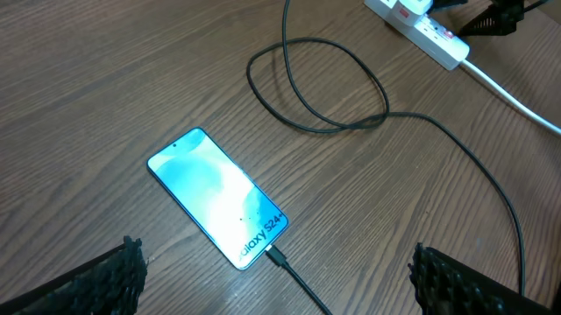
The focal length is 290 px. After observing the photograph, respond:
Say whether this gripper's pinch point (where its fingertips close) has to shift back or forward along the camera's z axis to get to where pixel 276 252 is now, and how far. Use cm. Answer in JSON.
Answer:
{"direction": "forward", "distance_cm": 20.4}

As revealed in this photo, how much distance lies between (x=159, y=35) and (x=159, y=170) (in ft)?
0.68

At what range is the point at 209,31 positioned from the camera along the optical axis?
41.7 cm

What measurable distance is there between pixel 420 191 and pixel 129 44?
0.44 metres

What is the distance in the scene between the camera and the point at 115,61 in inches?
14.29

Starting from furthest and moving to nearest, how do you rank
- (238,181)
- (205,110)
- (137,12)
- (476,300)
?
(137,12) > (205,110) > (238,181) > (476,300)

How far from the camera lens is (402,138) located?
410mm

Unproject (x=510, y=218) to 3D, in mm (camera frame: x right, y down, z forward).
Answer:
(318, 84, 391)

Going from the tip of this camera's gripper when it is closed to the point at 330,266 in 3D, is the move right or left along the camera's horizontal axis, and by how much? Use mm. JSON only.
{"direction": "right", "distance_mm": 55}

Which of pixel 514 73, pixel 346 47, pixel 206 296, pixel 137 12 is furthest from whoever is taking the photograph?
pixel 514 73

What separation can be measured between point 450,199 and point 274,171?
244 mm

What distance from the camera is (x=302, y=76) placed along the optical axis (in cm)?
41.8

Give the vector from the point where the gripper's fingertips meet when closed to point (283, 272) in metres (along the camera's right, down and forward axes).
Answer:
(0.003, 0.087, 0.203)

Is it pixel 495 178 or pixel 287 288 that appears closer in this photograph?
pixel 287 288

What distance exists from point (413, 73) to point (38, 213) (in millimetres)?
537

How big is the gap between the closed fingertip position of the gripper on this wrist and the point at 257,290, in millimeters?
216

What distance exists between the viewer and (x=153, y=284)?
269mm

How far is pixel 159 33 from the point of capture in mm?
397

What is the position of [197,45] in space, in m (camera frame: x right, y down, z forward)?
(-0.119, -0.161, 0.402)

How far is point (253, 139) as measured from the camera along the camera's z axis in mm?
357

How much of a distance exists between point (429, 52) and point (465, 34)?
0.11m

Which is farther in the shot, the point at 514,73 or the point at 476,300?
the point at 514,73

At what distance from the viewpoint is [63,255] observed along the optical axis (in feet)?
0.86

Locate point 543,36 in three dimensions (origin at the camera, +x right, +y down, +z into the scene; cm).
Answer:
(56.9, -26.6, 61.5)

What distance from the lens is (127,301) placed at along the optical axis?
8.6cm

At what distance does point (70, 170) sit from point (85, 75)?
12.6 cm
